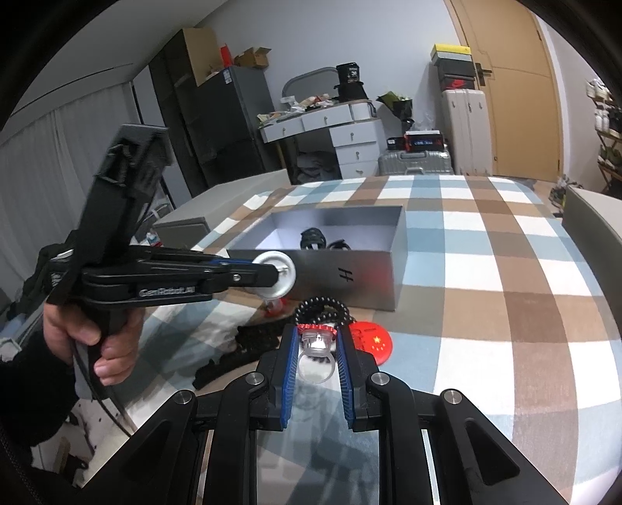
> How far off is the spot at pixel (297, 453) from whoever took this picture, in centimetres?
12
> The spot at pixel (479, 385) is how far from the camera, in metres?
0.13
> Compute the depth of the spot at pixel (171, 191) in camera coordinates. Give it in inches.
106
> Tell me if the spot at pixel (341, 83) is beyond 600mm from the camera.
yes
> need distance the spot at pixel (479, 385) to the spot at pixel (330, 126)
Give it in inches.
71
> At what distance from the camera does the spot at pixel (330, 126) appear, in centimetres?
154
